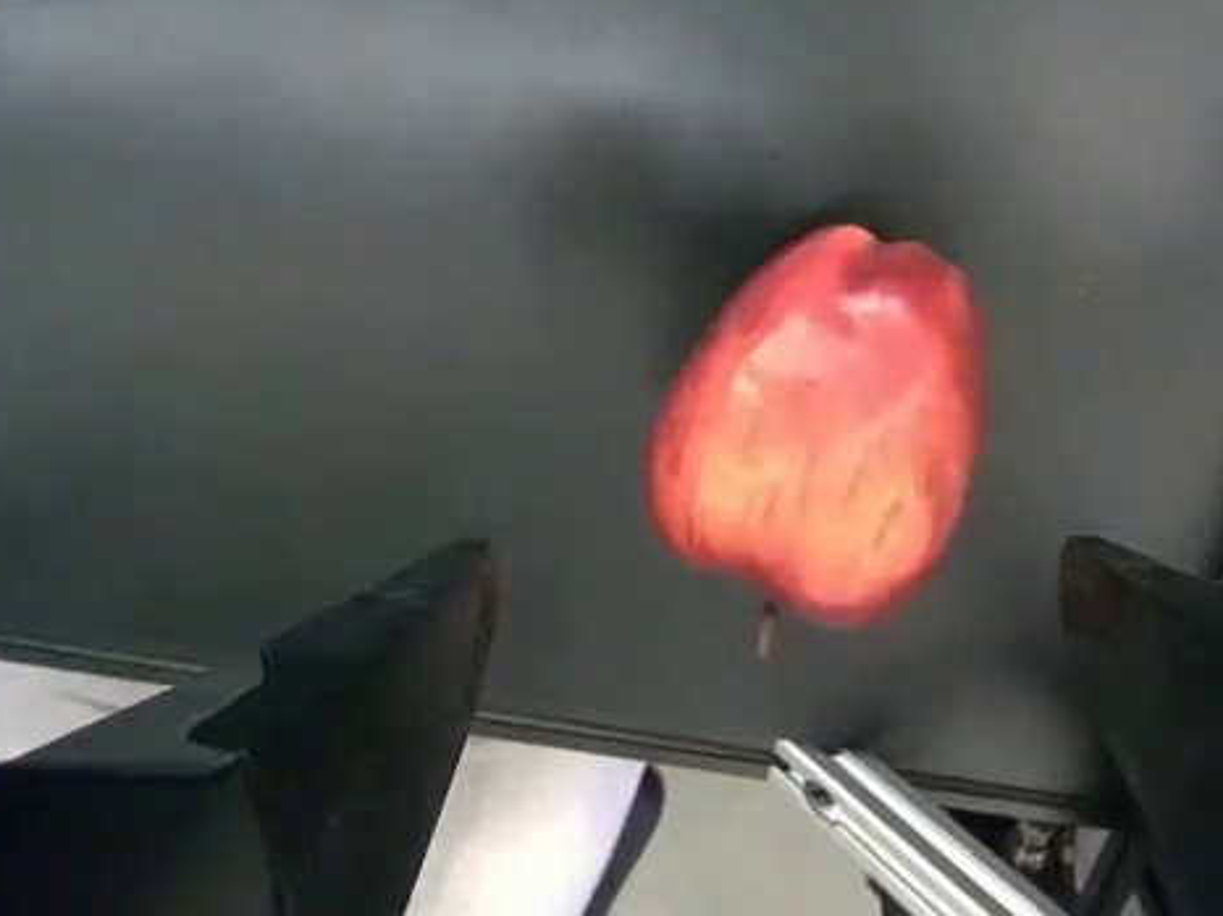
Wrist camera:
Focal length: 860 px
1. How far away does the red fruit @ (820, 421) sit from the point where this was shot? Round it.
Depth: 6 inches.
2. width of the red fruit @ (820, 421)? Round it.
It's about 2 inches across.
